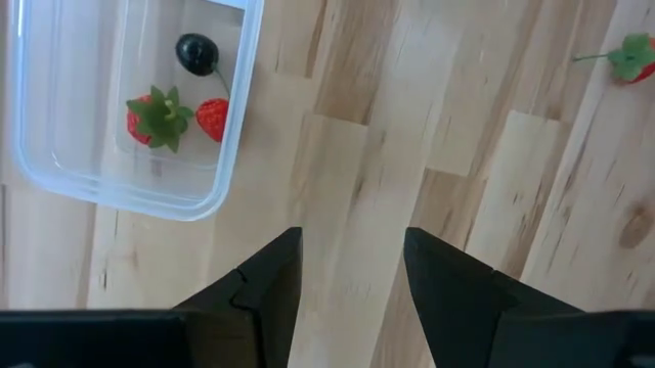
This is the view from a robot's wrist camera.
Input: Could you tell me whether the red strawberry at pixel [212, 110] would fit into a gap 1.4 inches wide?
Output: Yes
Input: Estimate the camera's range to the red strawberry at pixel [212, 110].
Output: 8.2 inches
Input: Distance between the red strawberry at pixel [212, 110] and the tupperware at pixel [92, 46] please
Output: 3.8 inches
